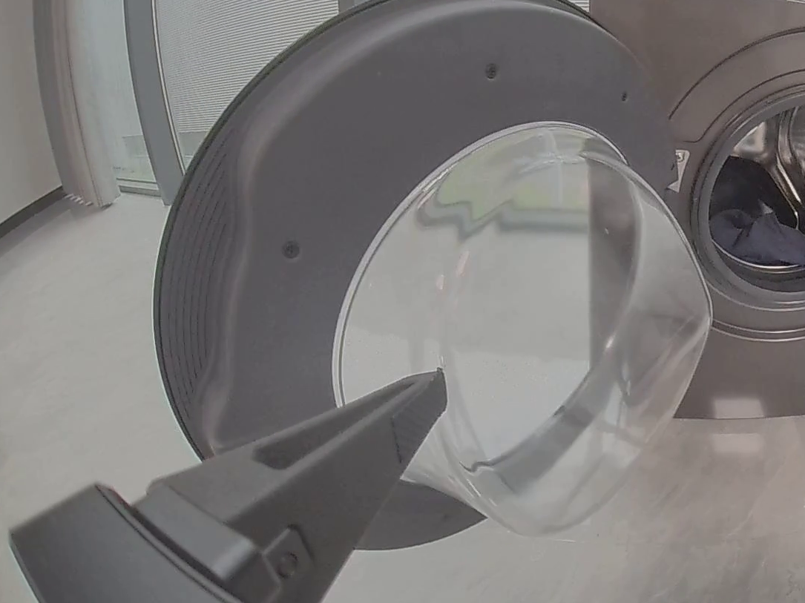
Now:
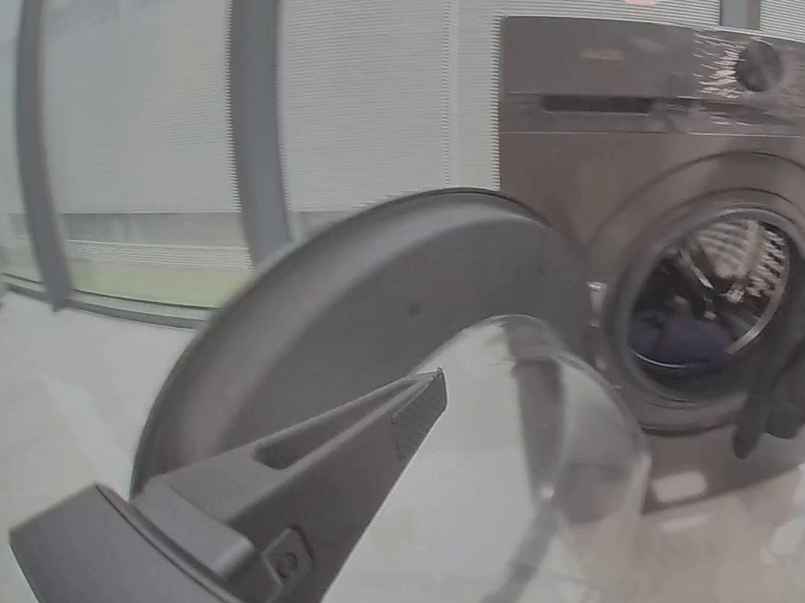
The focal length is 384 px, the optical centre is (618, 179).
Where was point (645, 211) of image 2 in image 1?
[736, 80]
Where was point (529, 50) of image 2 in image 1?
out of view
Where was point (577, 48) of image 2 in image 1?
out of view
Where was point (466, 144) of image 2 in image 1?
hidden
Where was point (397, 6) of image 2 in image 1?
out of view
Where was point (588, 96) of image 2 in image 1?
out of view
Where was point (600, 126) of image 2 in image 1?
out of view
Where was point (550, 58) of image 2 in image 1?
out of view
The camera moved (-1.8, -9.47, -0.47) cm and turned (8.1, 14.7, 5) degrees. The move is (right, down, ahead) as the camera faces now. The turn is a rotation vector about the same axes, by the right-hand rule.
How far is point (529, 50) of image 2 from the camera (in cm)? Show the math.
In image 1: out of view, so can't triangulate
Depth ≈ 37.7 cm
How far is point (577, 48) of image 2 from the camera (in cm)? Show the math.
In image 1: out of view, so can't triangulate
Depth ≈ 38.7 cm
